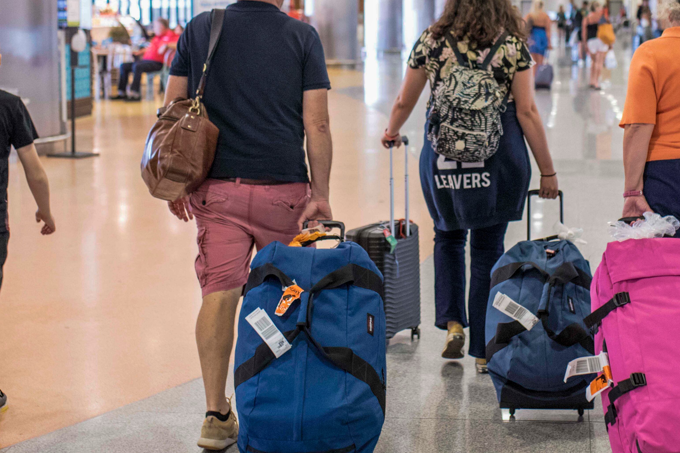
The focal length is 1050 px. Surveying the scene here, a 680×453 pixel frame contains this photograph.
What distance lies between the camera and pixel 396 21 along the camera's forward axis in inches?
1385

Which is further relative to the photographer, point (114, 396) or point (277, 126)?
point (114, 396)

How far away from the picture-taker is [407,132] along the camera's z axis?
12081 mm

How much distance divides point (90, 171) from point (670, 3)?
22.6ft

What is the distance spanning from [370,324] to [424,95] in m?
14.1

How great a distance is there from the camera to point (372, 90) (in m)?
19.0

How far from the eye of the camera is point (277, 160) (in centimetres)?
305

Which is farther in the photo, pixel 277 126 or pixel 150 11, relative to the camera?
pixel 150 11

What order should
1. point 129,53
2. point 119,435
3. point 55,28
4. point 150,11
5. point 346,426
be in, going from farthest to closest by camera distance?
point 150,11 → point 129,53 → point 55,28 → point 119,435 → point 346,426

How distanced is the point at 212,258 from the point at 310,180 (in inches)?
17.5

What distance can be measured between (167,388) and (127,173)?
5678 mm

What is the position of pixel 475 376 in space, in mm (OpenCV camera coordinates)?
(484, 536, 3775)

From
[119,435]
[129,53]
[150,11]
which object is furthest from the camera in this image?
[150,11]

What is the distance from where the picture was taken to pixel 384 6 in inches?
1365

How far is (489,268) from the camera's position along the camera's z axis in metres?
3.75

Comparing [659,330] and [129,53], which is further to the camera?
[129,53]

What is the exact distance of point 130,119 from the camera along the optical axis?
14.4 meters

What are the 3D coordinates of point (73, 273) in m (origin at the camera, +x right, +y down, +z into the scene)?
(-1.39, 0.25, 5.48)

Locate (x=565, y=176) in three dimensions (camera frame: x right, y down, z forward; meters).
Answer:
(1.83, -0.41, 8.55)

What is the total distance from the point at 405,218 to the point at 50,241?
9.60 feet

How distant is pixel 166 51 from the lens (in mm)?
17835

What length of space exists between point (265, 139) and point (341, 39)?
82.4ft

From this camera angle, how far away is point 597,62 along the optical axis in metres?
18.7
